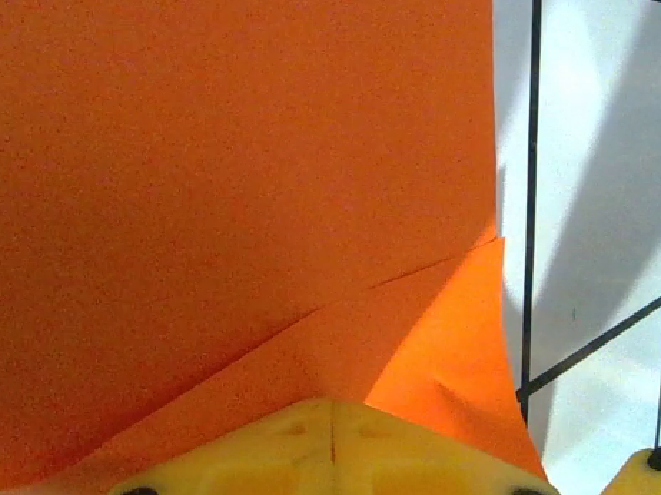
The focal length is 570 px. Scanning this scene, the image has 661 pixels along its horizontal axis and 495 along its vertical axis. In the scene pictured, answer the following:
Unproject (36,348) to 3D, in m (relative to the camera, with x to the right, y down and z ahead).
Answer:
(-0.033, 0.011, 0.064)

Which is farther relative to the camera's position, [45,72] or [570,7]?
[570,7]

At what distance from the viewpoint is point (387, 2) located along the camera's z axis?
9.1 centimetres

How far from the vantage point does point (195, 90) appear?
71mm

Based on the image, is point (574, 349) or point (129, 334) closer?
point (129, 334)

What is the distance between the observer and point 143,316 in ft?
0.235

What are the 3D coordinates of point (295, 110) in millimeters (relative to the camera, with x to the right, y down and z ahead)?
(-5, -20, 82)

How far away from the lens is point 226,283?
7.9 centimetres

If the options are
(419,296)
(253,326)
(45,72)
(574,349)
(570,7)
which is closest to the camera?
(45,72)

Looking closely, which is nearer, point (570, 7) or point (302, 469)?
point (302, 469)

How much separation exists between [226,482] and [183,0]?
0.197ft

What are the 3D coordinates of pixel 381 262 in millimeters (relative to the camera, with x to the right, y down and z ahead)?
(9, 3, 98)

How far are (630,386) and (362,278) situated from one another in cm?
14.4

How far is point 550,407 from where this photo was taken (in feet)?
0.508

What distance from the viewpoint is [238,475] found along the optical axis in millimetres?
72

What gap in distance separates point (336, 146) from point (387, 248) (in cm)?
2.1

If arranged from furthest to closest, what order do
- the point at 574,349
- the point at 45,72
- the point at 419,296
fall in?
the point at 574,349, the point at 419,296, the point at 45,72

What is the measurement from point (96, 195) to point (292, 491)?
0.135 feet

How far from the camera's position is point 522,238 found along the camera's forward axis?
5.20 inches

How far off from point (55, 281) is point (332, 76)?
4.9cm

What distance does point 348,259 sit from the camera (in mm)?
93

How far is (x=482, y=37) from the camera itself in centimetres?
10.9

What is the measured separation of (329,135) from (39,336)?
0.160 ft
